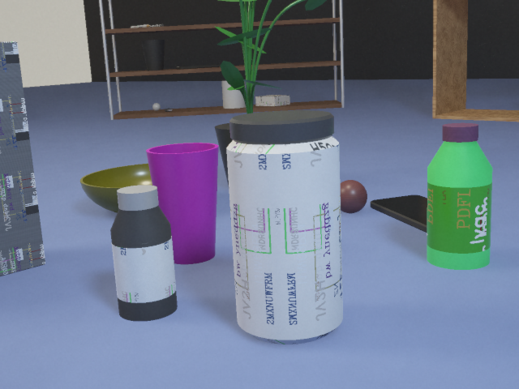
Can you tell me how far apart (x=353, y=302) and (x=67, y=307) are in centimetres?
22.9

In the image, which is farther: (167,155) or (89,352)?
(167,155)

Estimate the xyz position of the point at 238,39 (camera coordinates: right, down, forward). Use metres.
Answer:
(-0.029, -0.210, 0.872)

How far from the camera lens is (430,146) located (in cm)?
123.2

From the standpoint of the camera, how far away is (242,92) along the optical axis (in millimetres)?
886

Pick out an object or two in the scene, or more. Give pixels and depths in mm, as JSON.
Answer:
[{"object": "bottle", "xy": [459, 201], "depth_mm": 547}, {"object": "ball", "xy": [352, 196], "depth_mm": 746}]

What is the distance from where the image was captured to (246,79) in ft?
2.940

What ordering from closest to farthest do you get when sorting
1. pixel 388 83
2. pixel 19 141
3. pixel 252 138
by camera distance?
pixel 252 138, pixel 19 141, pixel 388 83

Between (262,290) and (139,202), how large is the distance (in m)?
0.118

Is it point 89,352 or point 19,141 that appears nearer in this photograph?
point 89,352

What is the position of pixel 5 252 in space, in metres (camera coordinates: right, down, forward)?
(-0.238, 0.054, 0.604)

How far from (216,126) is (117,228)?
45.5 centimetres

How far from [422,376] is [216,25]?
178.6 centimetres

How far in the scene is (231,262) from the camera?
24.02 inches

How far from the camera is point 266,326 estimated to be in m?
0.431

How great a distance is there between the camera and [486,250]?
563 mm

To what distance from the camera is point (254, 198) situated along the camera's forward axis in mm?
414

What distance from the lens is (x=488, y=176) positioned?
549 mm
